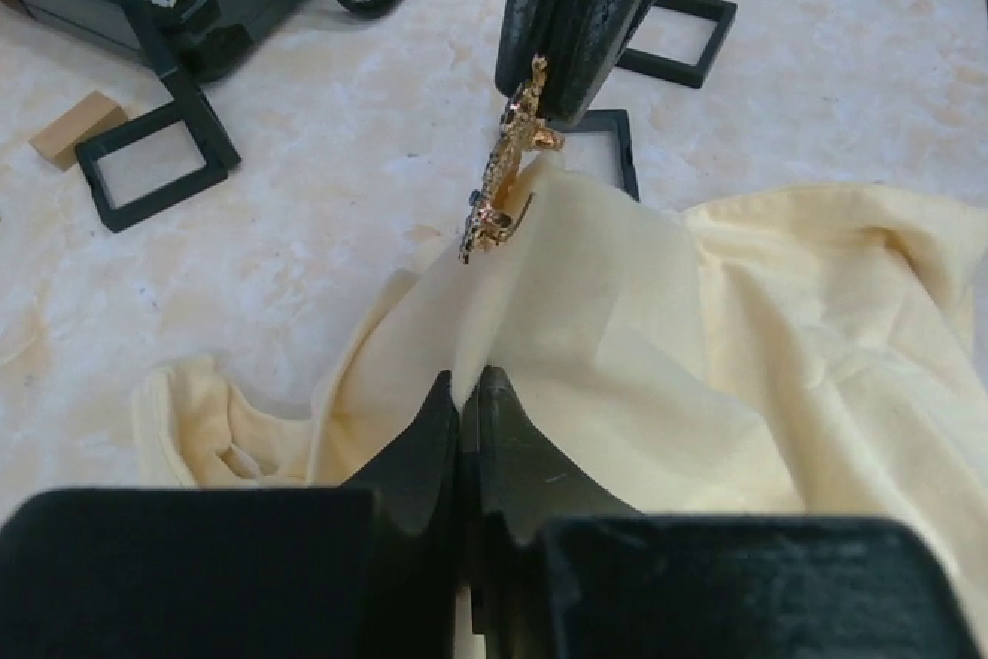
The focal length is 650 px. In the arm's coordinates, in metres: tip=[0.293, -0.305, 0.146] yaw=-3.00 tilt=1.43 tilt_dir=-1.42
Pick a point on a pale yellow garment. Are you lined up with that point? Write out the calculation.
Pale yellow garment: pixel (729, 345)
Going straight down, the gripper lands at: (473, 384)
Error right in the image ≈ 0.100 m
Error up in the image ≈ 0.075 m
Image right, in the arm's axes = (cos(yaw), sin(yaw)) = (cos(-3.00), sin(-3.00)) = (-0.990, -0.141)
Image up, in the arm's axes = (-sin(yaw), cos(yaw)) = (0.141, -0.990)
Move = error right × image right + error up × image up = 0.100 × (-0.990, -0.141) + 0.075 × (0.141, -0.990) = (-0.088, -0.088) m
New position = tip + move = (0.293, -0.305) + (-0.088, -0.088) = (0.205, -0.393) m
Distance to move = √((-0.088)² + (-0.088)²) = 0.124 m
Lined up (within 0.02 m)? 0.124 ≥ 0.02, so no
